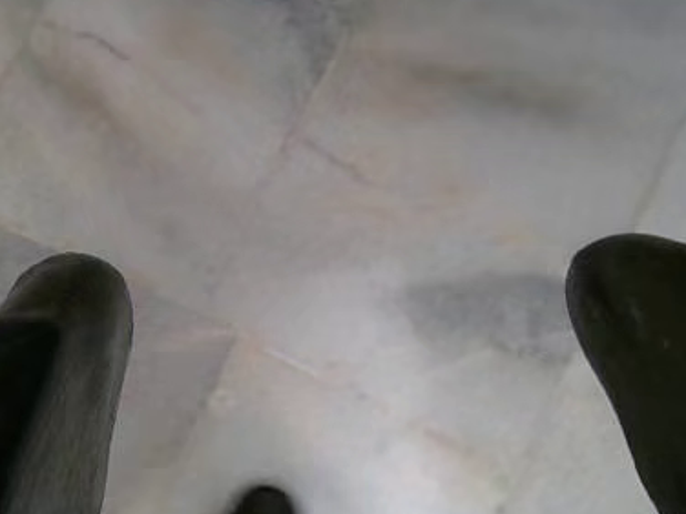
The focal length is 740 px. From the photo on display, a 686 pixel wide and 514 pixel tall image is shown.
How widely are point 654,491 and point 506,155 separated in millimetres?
647

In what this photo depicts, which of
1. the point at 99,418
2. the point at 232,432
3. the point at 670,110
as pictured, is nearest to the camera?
the point at 99,418

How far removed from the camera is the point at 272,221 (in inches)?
26.79

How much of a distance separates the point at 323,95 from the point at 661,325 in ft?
2.12

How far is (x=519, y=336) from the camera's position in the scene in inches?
26.98

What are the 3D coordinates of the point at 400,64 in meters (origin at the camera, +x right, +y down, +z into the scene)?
(0.054, -0.185, 0.720)

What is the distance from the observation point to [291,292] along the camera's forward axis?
0.67m

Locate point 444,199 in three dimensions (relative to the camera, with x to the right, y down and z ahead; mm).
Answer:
(92, -53, 700)

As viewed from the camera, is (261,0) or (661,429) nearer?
(661,429)

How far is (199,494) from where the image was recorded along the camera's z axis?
629 mm

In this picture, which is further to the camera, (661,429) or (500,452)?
(500,452)

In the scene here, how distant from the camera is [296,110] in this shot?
2.304 ft

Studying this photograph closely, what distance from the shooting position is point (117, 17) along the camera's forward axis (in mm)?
704

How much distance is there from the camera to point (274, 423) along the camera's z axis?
0.65 m

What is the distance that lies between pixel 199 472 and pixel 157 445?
0.144ft

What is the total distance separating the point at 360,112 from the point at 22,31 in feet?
1.12

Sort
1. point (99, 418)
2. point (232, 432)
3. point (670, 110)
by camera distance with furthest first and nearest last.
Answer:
point (670, 110) → point (232, 432) → point (99, 418)

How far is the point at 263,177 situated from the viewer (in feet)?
2.25

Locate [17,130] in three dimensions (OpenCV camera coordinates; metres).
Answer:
(-0.311, -0.121, 0.673)

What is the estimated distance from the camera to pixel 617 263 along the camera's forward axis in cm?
9.7

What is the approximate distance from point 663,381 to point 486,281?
0.61 metres

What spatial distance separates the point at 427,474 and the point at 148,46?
0.48 meters

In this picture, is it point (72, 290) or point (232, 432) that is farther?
point (232, 432)
